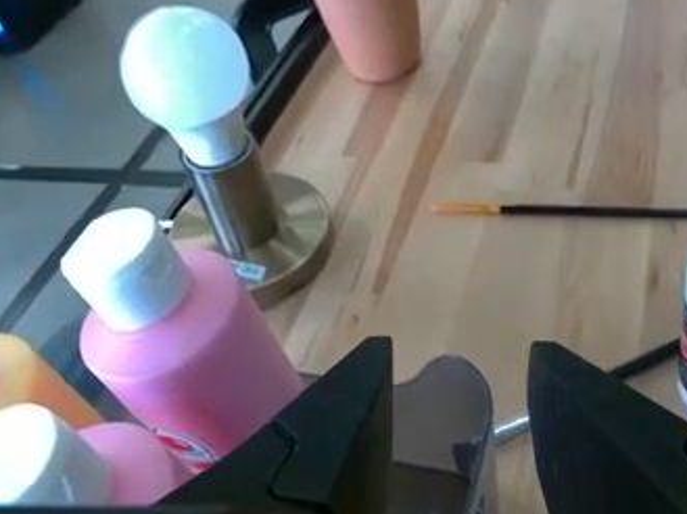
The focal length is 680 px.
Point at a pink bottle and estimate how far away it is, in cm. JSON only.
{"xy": [178, 343], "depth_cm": 18.4}
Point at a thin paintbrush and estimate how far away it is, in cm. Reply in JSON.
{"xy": [554, 209], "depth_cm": 37.9}
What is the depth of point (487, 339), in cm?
33.3
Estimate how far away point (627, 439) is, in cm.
7.1
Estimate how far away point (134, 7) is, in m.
3.101
